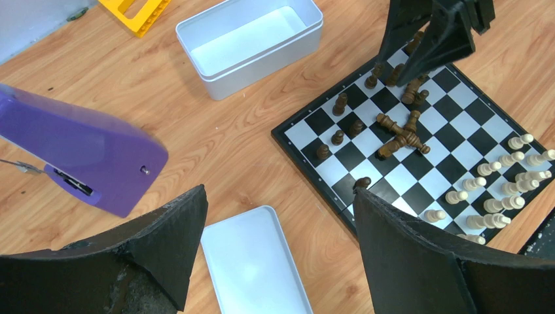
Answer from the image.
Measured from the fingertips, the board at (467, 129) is 0.357 m away.
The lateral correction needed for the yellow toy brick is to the left.
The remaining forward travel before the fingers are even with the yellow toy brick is 0.360 m.
